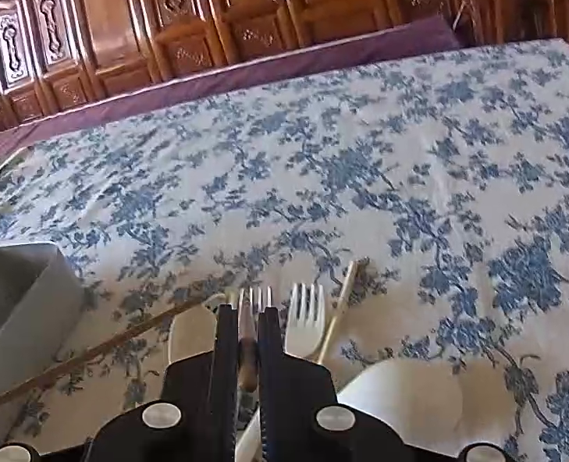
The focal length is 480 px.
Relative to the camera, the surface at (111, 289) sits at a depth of 15.4 inches.
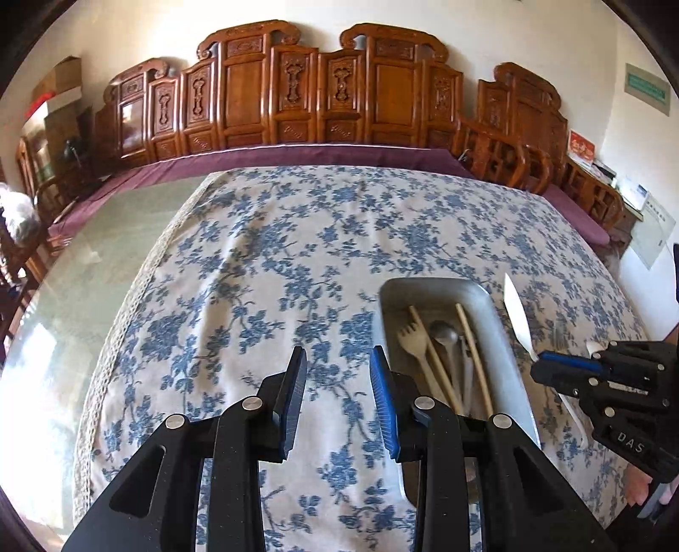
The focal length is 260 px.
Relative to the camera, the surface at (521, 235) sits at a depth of 17.1 inches.
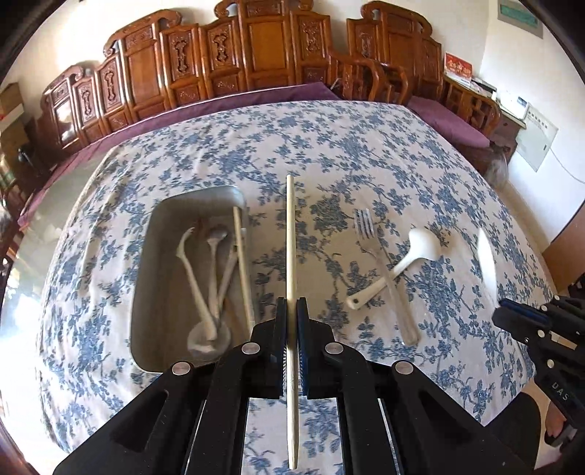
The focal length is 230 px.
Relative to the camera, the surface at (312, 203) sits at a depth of 12.4 inches.
